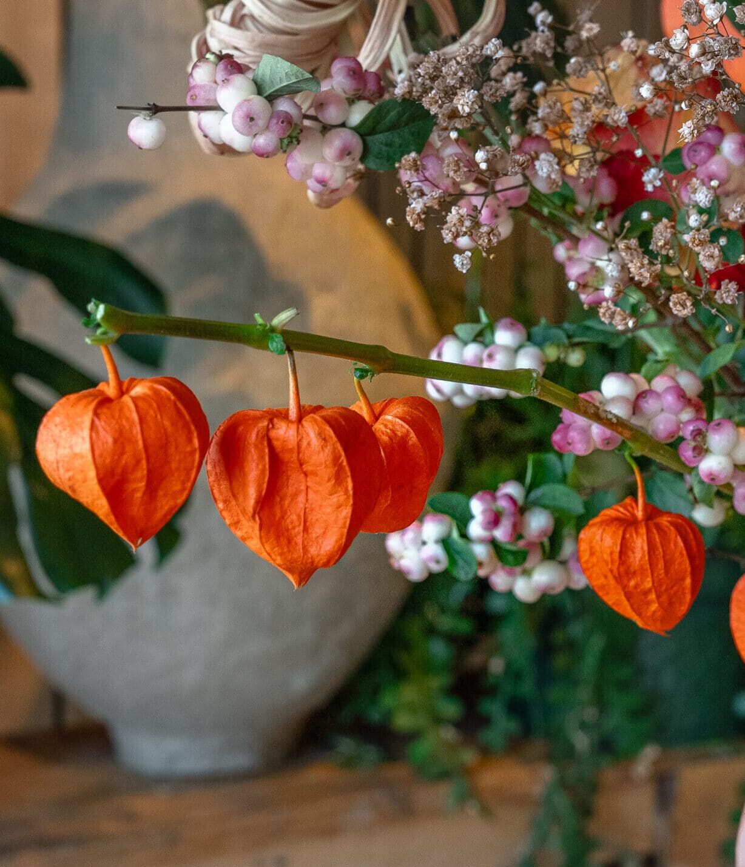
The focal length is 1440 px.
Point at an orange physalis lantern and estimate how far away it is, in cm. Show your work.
Location: (295, 481)
Opposite edges: (288, 351), (314, 571)
Size in the image = √((314 − 288)² + (571 − 351)²) = 222 px
Actual size ≈ 5.5 cm
Depth = focal length × actual size ÷ size in the image = 1440 × 5.5 ÷ 222 = 35.7 cm
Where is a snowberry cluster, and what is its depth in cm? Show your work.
Location: (281, 122)
Opposite edges: (135, 117), (361, 138)
Size in the image = √((361 − 135)² + (138 − 117)²) = 227 px
Actual size ≈ 6.8 cm
Depth = focal length × actual size ÷ size in the image = 1440 × 6.8 ÷ 227 = 43.1 cm
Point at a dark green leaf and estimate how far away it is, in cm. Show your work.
Location: (394, 133)
Opposite edges: (361, 157), (425, 108)
Size in the image = √((425 − 361)² + (157 − 108)²) = 81 px
Actual size ≈ 2.4 cm
Depth = focal length × actual size ÷ size in the image = 1440 × 2.4 ÷ 81 = 42.7 cm
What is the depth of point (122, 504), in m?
0.35
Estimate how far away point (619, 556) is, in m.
0.42
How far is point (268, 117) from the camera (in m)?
0.41
